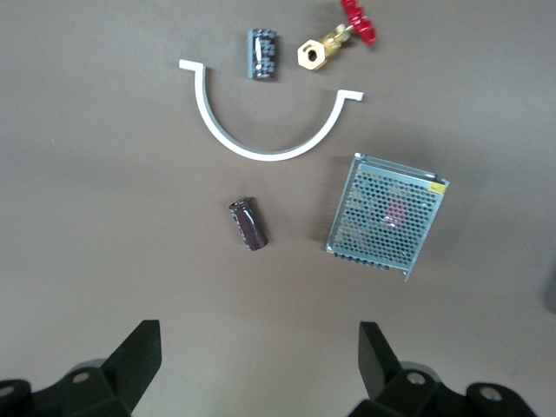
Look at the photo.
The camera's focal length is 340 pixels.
Input: In gripper terms, how much left/right and up/down until the tool tip points at the dark brown cylindrical electrolytic capacitor at <255, 239>?
Output: left by 0.021 m; up by 0.006 m
Input: In gripper terms, how much left/right and up/down until the tool tip points at the perforated metal box at <391, 200>?
Output: right by 0.133 m; up by 0.057 m
Input: In gripper terms, how much left/right and up/down until the tool tip points at the white curved plastic arch at <344, 95>?
Output: right by 0.077 m; up by 0.168 m
Input: Estimate depth: the dark brown cylindrical electrolytic capacitor at <255, 239>.
Output: 0.417 m
